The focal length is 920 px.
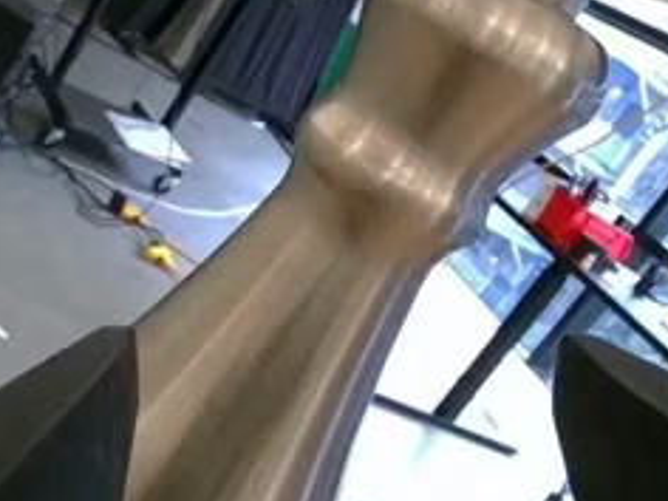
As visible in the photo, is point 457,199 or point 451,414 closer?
point 457,199

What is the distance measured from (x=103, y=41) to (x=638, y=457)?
3614 millimetres

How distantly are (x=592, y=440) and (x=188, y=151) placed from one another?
3928 millimetres

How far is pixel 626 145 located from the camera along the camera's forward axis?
4.364 metres

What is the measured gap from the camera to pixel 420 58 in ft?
0.428

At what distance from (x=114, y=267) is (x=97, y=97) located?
110.5cm

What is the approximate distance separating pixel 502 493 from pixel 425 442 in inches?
11.47

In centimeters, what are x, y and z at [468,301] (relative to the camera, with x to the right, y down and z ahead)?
(52.2, 19.8, 369.8)

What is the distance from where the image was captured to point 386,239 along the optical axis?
138 millimetres

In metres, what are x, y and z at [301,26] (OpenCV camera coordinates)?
(-0.173, -1.144, 4.645)

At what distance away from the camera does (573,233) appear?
2662 mm

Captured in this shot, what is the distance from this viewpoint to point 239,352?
142 millimetres

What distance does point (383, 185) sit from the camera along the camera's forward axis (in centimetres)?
13.5

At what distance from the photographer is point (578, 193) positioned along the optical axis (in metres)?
2.698

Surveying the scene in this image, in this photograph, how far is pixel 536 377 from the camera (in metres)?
3.631

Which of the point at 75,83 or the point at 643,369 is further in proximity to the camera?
the point at 75,83

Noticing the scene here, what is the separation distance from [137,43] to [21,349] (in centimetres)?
180.3

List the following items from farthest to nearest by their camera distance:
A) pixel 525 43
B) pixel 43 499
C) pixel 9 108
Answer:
1. pixel 9 108
2. pixel 525 43
3. pixel 43 499

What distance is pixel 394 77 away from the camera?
133 mm

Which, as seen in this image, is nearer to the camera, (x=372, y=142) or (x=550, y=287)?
(x=372, y=142)

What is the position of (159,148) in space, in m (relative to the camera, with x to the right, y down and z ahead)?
(-0.649, -0.379, 3.353)

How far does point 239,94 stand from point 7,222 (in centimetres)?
236.1

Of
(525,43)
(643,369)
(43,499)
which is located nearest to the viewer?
(43,499)
